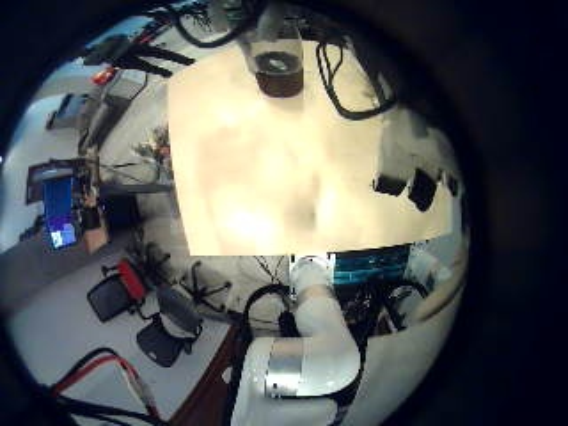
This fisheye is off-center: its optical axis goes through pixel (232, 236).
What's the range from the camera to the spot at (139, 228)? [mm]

1706 millimetres.

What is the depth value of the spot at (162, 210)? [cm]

145.0 centimetres.

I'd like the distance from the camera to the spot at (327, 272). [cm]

32.6 centimetres.

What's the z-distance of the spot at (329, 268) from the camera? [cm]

32.2 centimetres.

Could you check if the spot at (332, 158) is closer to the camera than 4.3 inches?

No.

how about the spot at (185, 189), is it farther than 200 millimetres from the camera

Yes.

